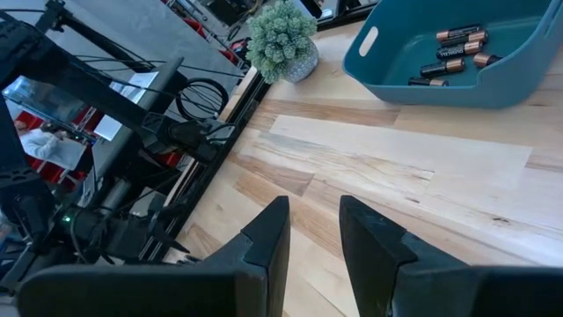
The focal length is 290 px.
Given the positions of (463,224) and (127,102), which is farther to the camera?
(127,102)

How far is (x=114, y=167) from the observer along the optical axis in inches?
35.39

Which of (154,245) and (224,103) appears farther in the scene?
(224,103)

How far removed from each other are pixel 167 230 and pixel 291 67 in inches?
17.01

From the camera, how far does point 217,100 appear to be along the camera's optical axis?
5.138 feet

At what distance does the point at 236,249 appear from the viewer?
65 millimetres

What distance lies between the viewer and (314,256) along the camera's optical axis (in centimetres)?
35.1

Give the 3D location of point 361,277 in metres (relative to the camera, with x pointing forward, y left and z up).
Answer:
(0.080, -0.021, -0.033)

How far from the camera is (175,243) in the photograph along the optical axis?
1.676 feet

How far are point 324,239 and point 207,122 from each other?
0.506m

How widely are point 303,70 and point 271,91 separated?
0.139 meters

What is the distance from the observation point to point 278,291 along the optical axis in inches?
3.02

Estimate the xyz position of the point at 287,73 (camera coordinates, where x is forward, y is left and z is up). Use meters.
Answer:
(0.544, -0.004, 0.166)

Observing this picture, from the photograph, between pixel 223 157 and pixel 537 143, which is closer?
pixel 537 143

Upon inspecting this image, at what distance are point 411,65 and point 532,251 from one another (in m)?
0.272

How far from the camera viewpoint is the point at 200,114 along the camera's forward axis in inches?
60.96

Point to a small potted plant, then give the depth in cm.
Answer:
[283,38], 49.2 cm

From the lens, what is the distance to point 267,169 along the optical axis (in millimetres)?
518
